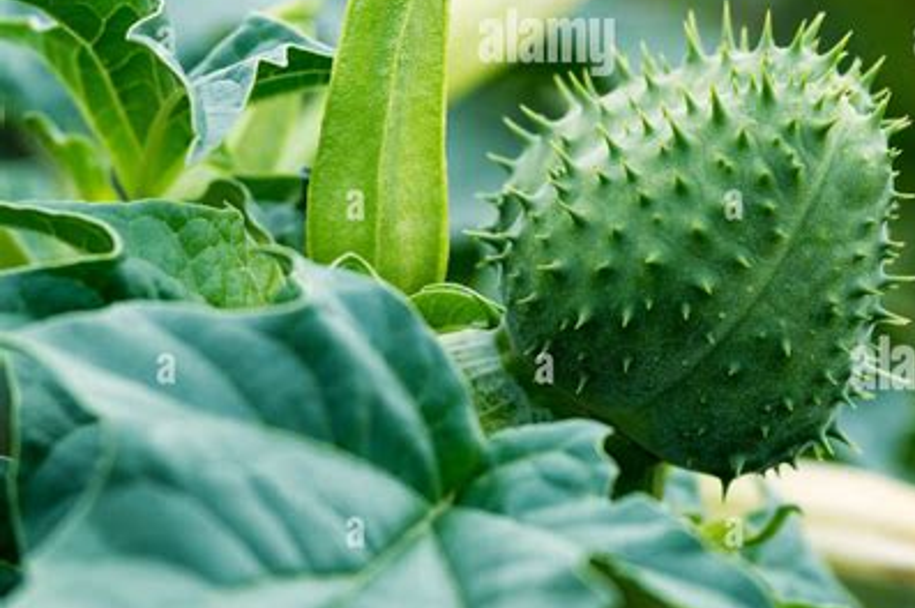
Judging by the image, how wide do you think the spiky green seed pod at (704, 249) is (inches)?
about 1.5 inches
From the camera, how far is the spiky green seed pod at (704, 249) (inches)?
about 12.6 inches
